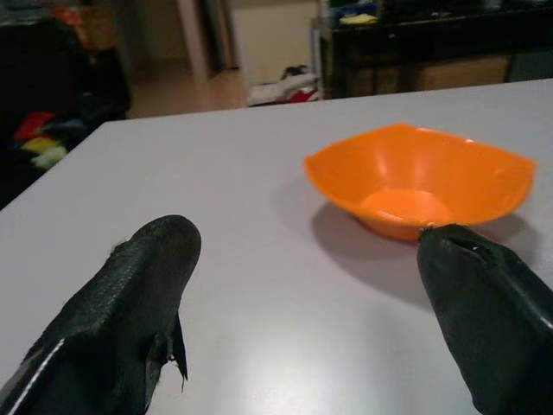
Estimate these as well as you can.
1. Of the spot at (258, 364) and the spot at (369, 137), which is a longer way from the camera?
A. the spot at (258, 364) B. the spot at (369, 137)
B.
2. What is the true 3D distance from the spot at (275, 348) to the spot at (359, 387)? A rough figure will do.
2 inches
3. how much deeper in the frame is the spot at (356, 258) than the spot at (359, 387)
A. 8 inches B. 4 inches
B.
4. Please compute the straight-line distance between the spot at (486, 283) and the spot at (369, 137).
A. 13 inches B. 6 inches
A.
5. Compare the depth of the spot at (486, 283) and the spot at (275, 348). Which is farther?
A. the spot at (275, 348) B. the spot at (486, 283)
A.
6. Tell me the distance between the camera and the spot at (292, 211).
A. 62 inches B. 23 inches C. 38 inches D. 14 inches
D.
